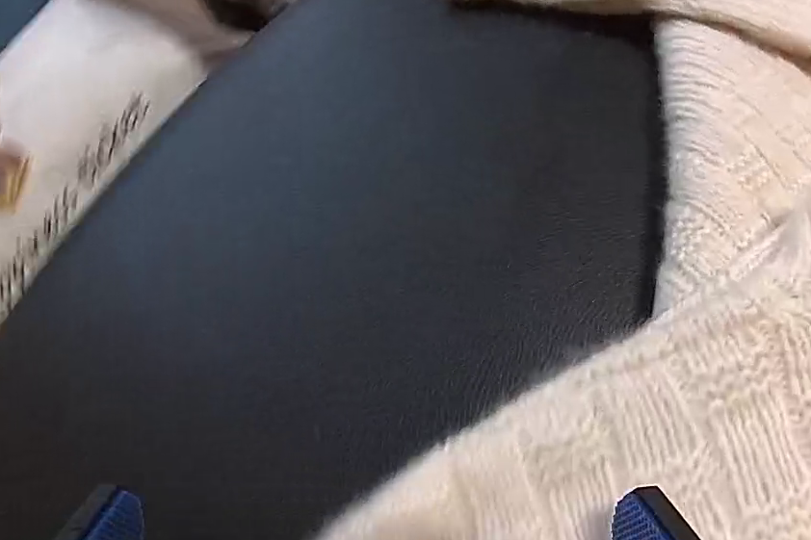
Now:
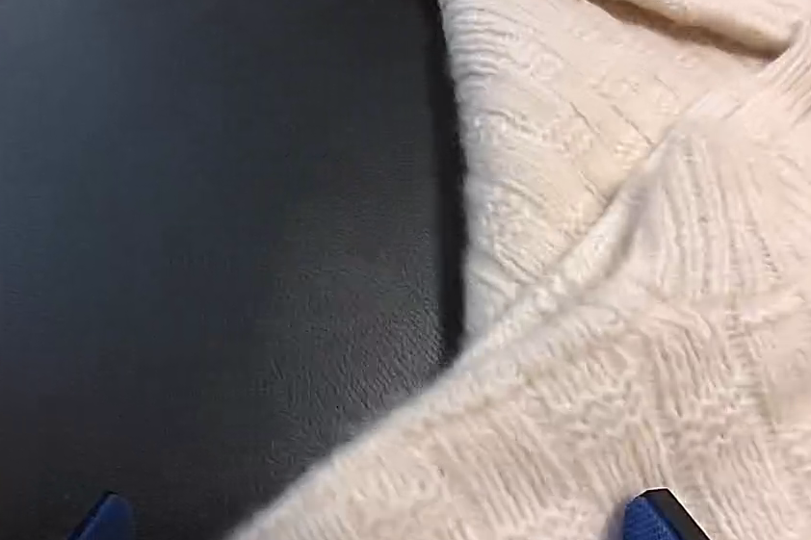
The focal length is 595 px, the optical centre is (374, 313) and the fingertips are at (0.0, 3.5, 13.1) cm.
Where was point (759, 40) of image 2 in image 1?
out of view
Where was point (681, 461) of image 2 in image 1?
[804, 436]
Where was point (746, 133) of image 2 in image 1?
out of view
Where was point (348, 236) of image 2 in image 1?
[560, 244]
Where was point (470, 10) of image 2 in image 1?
[680, 63]
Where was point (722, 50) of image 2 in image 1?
out of view
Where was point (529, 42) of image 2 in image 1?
[726, 92]
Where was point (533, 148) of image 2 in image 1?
[719, 178]
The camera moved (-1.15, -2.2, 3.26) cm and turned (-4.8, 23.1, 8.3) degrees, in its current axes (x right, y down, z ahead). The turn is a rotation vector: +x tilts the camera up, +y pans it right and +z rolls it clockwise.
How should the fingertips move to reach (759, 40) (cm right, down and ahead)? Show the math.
Same point in image 1: out of view, so can't triangulate
Depth by eye ≈ 16.7 cm
Right of the camera ≈ 14.1 cm
Down from the camera ≈ -10.0 cm
From the fingertips = (right, down, depth) - fingertips = (14.1, -10.0, 16.7) - (0.0, 3.5, 13.1) = (14.1, -13.5, 3.6) cm
Between the fingers? no
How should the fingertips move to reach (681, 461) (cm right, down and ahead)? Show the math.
Same point in image 1: (804, 436)
Lens distortion: too large to triangulate
Depth by eye ≈ 10.2 cm
Right of the camera ≈ 6.0 cm
Down from the camera ≈ 2.9 cm
From the fingertips = (right, down, depth) - fingertips = (6.0, 2.9, 10.2) - (0.0, 3.5, 13.1) = (6.0, -0.6, -2.9) cm
Between the fingers? no
